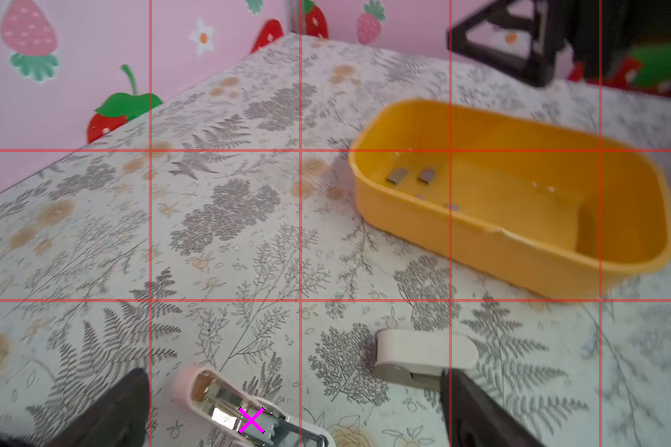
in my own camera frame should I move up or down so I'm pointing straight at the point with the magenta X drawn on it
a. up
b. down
b. down
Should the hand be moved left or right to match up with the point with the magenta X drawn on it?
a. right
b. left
b. left
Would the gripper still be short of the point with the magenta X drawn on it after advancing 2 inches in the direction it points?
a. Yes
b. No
a. Yes
